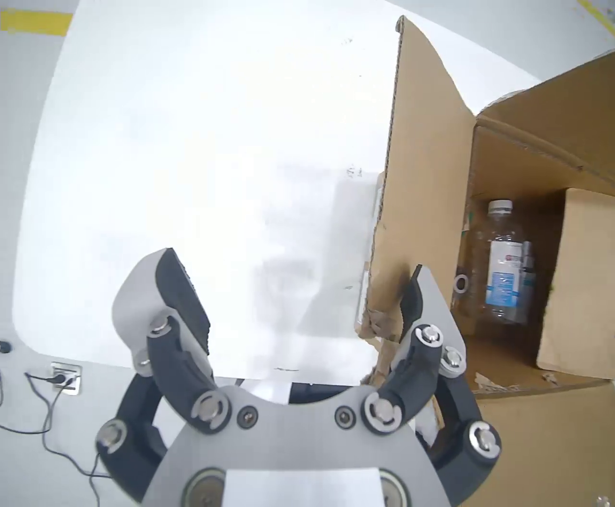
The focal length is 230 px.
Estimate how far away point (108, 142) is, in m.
0.266
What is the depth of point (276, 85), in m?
0.296
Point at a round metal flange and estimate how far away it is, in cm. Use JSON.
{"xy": [203, 490], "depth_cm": 4.5}
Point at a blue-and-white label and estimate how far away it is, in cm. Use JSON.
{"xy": [505, 258], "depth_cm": 28.4}
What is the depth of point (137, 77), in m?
0.266
